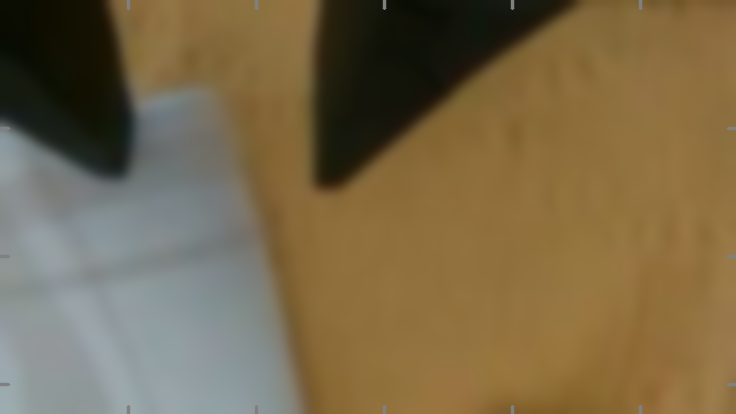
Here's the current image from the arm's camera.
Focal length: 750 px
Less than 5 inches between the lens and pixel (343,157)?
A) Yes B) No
A

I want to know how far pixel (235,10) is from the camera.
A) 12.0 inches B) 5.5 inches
B

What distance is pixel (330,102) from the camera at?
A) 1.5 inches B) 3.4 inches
B

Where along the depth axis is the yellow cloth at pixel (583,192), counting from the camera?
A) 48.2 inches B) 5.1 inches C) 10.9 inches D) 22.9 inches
B

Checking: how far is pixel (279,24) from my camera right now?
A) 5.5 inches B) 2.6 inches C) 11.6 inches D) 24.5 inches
A

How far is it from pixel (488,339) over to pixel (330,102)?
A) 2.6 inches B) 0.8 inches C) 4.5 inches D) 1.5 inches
A

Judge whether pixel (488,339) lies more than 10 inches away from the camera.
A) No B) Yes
A

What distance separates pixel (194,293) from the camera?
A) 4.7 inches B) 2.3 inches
A

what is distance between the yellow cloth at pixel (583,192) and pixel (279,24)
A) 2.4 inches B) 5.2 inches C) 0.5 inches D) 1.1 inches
A

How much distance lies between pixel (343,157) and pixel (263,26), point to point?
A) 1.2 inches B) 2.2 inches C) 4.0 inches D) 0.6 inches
B

